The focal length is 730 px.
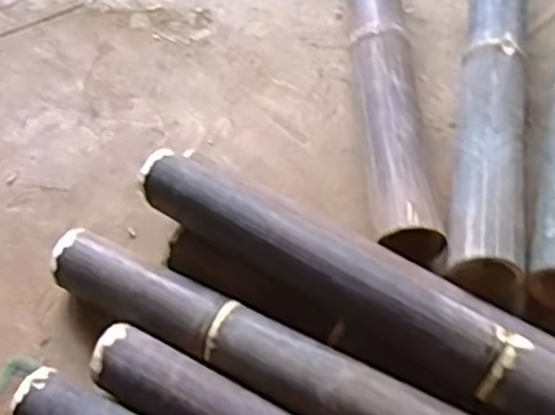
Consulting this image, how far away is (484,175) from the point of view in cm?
74.0

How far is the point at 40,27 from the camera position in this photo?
0.97 m

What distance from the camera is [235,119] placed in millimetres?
885

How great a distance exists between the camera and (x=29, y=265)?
29.75 inches

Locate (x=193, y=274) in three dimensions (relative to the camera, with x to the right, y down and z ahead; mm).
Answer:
(-81, 65, 706)

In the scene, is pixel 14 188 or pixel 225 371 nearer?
pixel 225 371

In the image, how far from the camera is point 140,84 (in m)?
0.91

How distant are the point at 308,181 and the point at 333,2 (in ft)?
1.04

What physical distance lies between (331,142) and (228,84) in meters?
0.16

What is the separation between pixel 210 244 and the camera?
27.07 inches

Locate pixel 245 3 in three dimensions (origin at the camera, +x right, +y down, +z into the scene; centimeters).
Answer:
(-4.5, -28.6, 101.4)

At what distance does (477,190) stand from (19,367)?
47.5 centimetres

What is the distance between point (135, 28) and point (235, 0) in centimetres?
15.0

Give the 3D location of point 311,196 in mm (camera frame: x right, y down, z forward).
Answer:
(38, -13, 824)

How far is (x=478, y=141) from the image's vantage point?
2.537 feet

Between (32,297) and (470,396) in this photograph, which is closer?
(470,396)

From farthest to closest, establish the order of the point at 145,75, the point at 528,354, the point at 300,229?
the point at 145,75
the point at 300,229
the point at 528,354

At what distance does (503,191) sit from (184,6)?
521 millimetres

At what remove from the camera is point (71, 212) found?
80.2cm

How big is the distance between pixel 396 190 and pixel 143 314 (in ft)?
0.92

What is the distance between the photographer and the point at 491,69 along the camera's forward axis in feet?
2.74

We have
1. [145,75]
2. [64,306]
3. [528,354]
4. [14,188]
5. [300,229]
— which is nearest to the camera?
[528,354]

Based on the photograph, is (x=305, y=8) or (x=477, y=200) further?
(x=305, y=8)
